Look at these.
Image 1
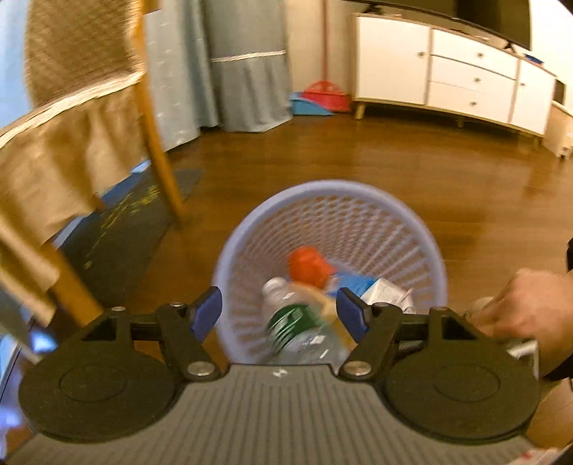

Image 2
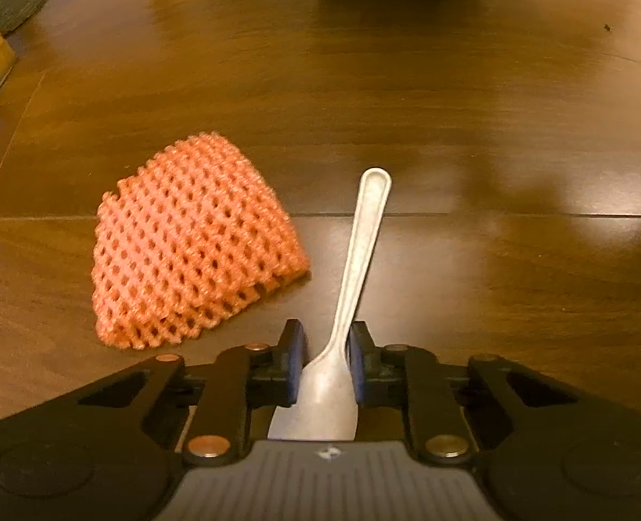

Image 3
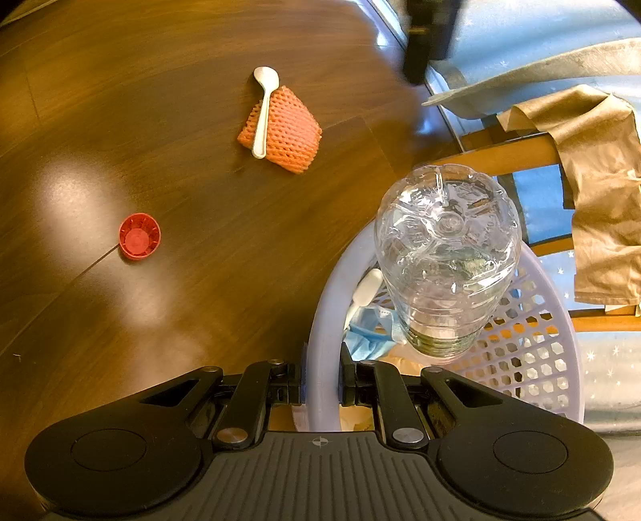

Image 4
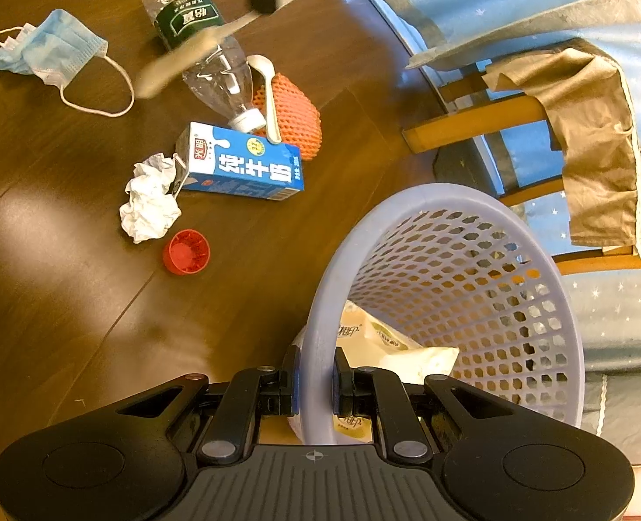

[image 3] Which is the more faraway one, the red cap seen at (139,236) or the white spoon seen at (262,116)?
The white spoon.
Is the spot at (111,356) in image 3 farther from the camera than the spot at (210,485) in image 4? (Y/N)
Y.
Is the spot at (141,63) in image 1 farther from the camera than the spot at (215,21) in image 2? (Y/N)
Y.
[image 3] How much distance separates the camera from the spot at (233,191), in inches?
About 11.0 inches.
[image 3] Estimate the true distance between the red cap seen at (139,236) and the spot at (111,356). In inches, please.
About 3.9 inches.
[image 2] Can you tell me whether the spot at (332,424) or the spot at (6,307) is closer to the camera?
The spot at (332,424).
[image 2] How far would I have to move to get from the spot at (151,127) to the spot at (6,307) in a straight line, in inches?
About 5.5 inches.
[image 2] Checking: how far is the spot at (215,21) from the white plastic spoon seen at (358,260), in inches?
About 8.4 inches.
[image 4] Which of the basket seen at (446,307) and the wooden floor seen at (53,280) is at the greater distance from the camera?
The basket.
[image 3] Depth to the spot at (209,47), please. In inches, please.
About 10.4 inches.
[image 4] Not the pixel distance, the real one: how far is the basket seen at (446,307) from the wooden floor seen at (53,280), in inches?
About 12.4 inches.
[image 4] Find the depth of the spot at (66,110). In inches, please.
About 7.5 inches.
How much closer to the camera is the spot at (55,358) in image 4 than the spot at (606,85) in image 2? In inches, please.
1.5 inches.
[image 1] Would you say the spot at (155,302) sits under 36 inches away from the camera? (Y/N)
Y.
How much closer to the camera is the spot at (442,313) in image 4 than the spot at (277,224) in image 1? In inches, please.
1.7 inches.
